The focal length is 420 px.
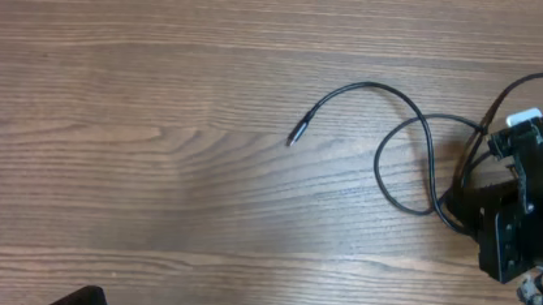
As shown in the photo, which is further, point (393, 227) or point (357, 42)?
point (357, 42)

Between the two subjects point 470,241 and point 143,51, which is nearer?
point 470,241

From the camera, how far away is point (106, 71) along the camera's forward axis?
1.490 feet

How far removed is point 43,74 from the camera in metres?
0.46

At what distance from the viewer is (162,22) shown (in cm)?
46.0

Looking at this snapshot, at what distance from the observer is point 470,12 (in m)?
0.46

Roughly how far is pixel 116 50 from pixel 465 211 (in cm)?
38.6

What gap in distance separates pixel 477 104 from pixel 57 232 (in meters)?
0.45

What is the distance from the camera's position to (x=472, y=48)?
45.0 centimetres

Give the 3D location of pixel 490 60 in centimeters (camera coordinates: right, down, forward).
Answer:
(24.4, -10.3, 44.8)

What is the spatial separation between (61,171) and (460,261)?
0.41 meters

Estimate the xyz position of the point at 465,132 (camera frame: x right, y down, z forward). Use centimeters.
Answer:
(21.0, -2.2, 43.8)

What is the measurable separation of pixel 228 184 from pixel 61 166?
16.4cm

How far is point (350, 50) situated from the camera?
0.45 metres

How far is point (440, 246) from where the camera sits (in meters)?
0.42

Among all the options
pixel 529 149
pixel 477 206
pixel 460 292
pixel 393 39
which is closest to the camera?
pixel 529 149

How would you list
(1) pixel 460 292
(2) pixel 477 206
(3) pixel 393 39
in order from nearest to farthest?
(2) pixel 477 206 < (1) pixel 460 292 < (3) pixel 393 39

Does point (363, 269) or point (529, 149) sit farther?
point (363, 269)

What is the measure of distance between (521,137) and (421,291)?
19.3 cm

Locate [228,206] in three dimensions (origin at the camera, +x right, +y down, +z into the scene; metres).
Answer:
(-0.042, 0.055, 0.433)

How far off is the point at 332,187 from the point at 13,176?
0.31 metres

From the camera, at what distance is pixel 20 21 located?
46.3 centimetres

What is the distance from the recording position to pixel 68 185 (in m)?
0.44
